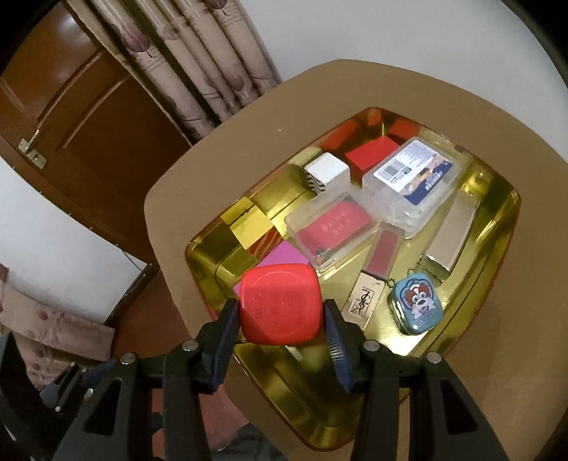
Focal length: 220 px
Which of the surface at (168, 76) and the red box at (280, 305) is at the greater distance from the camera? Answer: The surface at (168, 76), by depth.
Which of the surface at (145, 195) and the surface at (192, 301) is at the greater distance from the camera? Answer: The surface at (145, 195), by depth.
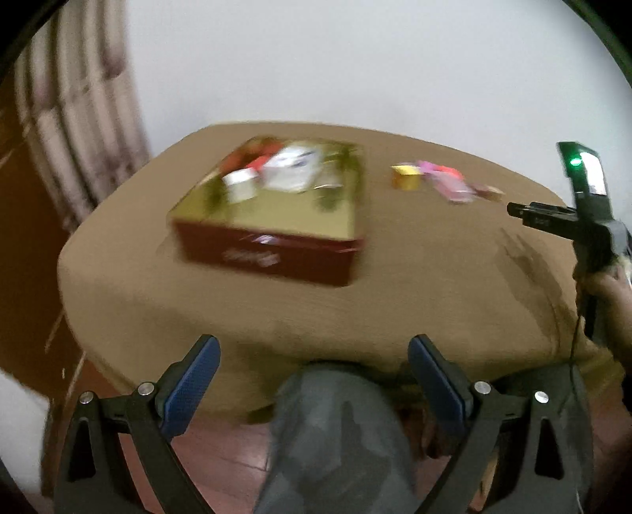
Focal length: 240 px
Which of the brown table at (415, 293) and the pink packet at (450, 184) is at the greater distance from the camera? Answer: The pink packet, by depth.
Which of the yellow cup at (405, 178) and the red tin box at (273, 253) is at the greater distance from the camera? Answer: The yellow cup, by depth.
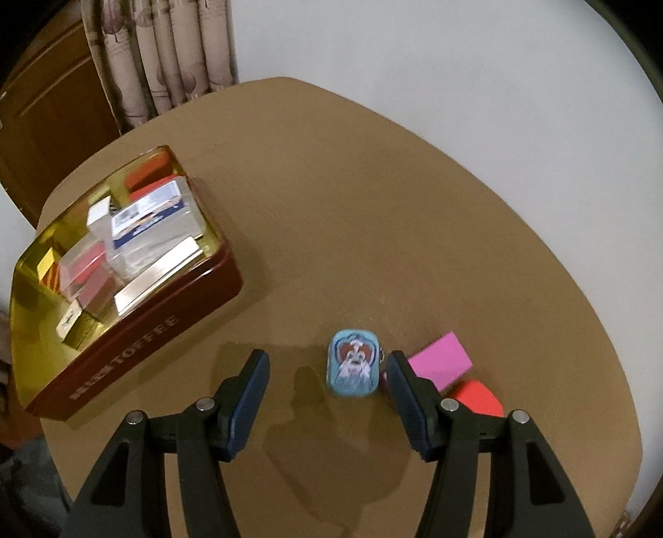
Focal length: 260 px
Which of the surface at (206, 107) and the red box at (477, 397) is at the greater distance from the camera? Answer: The surface at (206, 107), by depth.
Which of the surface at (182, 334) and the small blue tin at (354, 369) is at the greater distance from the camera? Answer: The surface at (182, 334), by depth.
